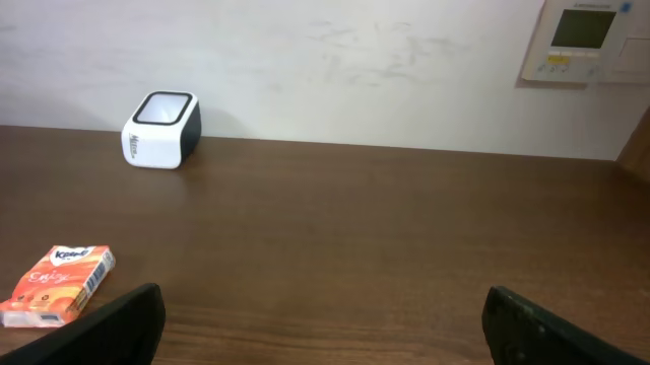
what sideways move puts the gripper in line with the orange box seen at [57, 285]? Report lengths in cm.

21.9 to the left

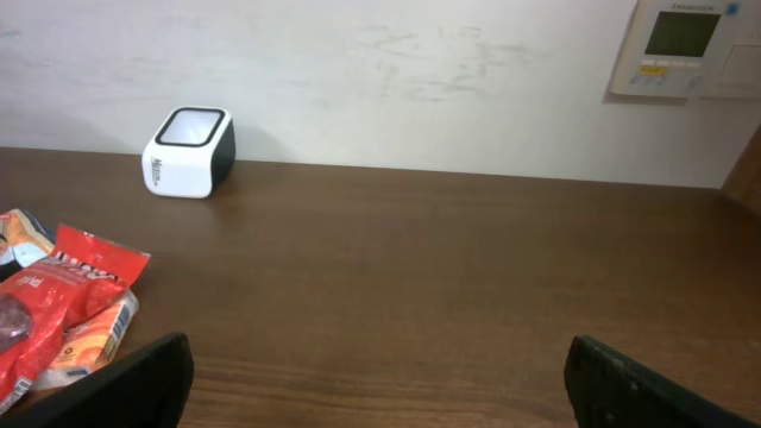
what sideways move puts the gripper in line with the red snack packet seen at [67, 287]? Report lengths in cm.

21.9 to the left

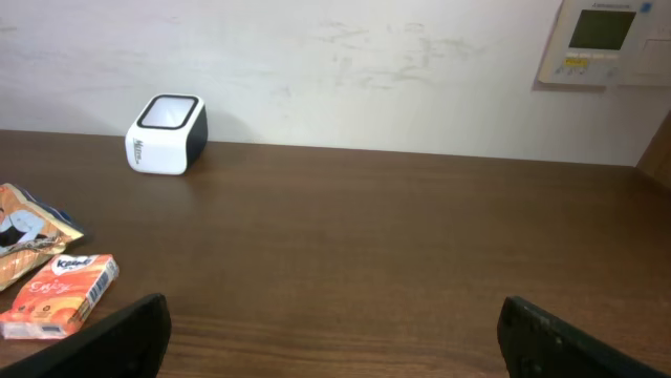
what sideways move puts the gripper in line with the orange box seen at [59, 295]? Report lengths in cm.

21.9 to the left

